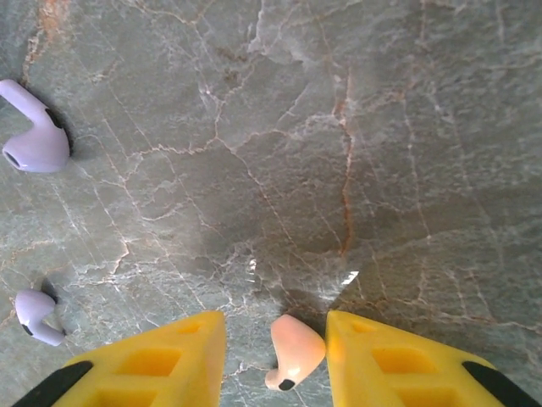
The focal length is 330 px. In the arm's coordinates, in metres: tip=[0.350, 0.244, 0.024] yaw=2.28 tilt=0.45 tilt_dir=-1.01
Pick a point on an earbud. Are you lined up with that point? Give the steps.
Earbud: at (40, 150)
Spot straight below the gripper: (276, 323)
Error right in the picture ≈ -0.074 m
Error up in the picture ≈ 0.045 m
Picture right, in the arm's axes = (cos(yaw), sin(yaw)) = (cos(2.28), sin(2.28)) = (-0.651, 0.759)
Picture up, in the arm's axes = (-sin(yaw), cos(yaw)) = (-0.759, -0.651)
Move = error right × picture right + error up × picture up = -0.074 × (-0.651, 0.759) + 0.045 × (-0.759, -0.651) = (0.014, -0.085) m
Goal = tip + move = (0.350, 0.244) + (0.014, -0.085) = (0.364, 0.159) m
Distance to move = √(0.014² + (-0.085)²) = 0.086 m
Lined up (within 0.02 m)? 0.086 ≥ 0.02, so no
